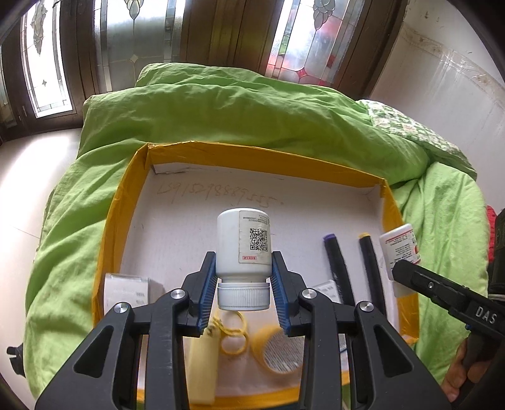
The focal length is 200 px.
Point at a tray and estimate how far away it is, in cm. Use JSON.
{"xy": [119, 220], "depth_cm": 13.8}
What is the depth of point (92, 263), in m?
0.129
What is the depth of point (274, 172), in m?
0.222
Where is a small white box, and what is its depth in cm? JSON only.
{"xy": [127, 290], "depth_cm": 9.8}
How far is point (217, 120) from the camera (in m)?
0.240
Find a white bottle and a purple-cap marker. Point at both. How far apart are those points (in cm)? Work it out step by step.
White bottle: at (242, 243), depth ≈ 9.9 cm
Purple-cap marker: at (336, 264), depth ≈ 17.6 cm
Gap in the image plane ≈ 10.4 cm
Depth gap = 17.6 − 9.9 = 7.7 cm
Distance = √(gap in the image plane² + depth gap²) = √(10.4² + 7.7²) = 12.9 cm
